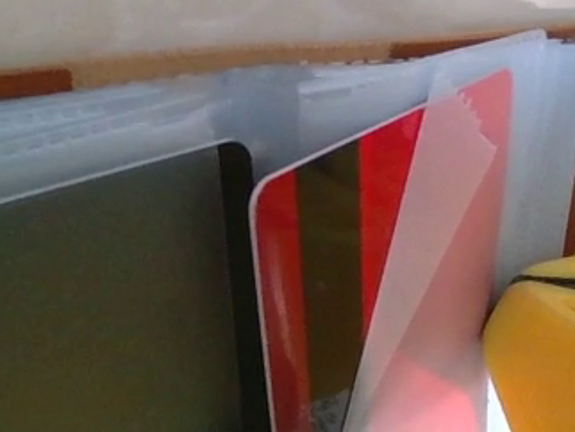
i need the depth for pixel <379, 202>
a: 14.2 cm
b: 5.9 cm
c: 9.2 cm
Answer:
c
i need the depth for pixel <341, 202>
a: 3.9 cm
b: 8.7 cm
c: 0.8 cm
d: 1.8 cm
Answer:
b
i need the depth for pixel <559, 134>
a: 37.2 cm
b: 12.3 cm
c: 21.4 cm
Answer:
b
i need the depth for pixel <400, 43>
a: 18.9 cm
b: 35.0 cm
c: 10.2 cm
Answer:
c
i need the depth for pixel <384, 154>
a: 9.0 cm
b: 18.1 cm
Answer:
a
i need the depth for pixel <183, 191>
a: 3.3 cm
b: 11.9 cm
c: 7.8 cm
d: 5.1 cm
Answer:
c
